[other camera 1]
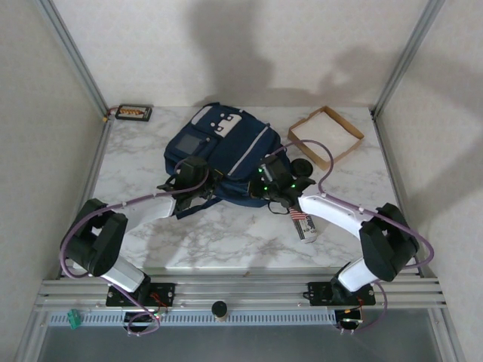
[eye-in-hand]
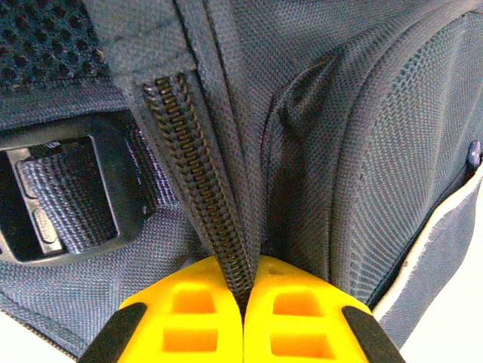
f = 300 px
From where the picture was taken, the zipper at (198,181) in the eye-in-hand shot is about 64 millimetres away.
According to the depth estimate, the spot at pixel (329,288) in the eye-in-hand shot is 71 millimetres from the camera.
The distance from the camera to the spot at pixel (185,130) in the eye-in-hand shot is 60 millimetres.
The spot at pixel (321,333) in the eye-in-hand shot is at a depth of 58 millimetres.
